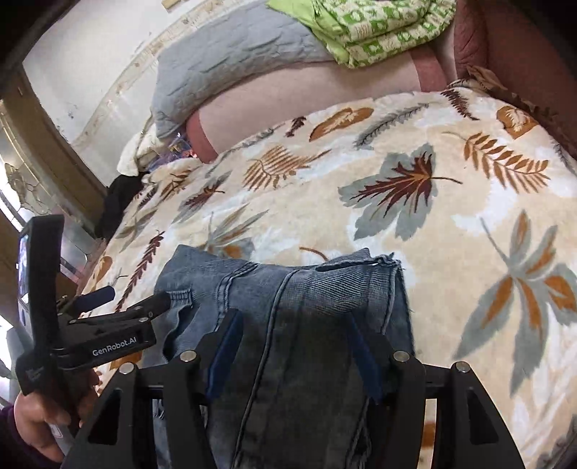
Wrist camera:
What's the distance to point (128, 146) from the camera position in centimetres? No need to be exact.
Answer: 64 centimetres.
Find the depth of point (131, 343). (Unit: centimetres) No need to be exact.
Answer: 11 centimetres.
Which is the more distant of point (294, 261) and point (368, 335)?
Answer: Point (294, 261).
Is point (468, 196) more remote from the camera than point (472, 287)?
Answer: Yes.
